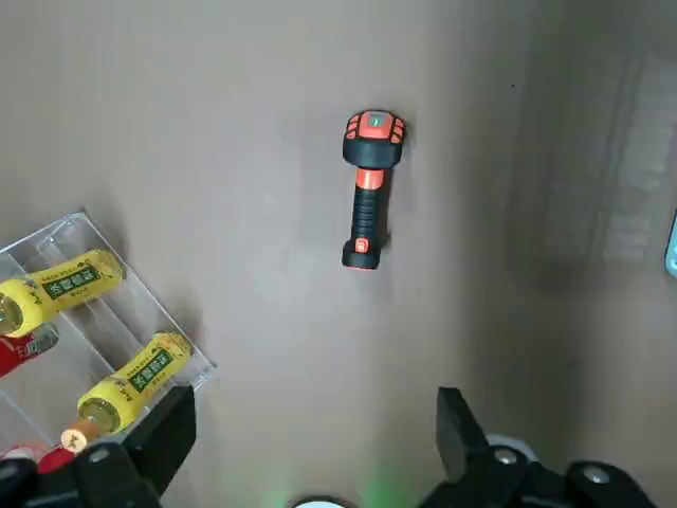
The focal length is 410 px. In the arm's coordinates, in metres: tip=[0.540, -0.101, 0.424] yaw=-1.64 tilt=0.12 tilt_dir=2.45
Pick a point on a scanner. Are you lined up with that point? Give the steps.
Scanner: pixel (366, 191)
Where the gripper would land: (359, 235)
Error right in the picture ≈ 0.008 m
Error up in the picture ≈ 0.055 m
Picture right, in the arm's axes = (cos(yaw), sin(yaw)) = (cos(-1.64), sin(-1.64)) = (-0.069, -0.998)
Picture up, in the arm's axes = (-sin(yaw), cos(yaw)) = (0.998, -0.069)
Move = error right * picture right + error up * picture up = 0.008 * (-0.069, -0.998) + 0.055 * (0.998, -0.069) = (0.054, -0.012) m
Target = tip + move = (0.540, -0.101) + (0.054, -0.012) = (0.594, -0.113) m
Distance to move = sqrt(0.054^2 + (-0.012)^2) = 0.055 m
Lined up (within 0.02 m)? 0.055 >= 0.02, so no
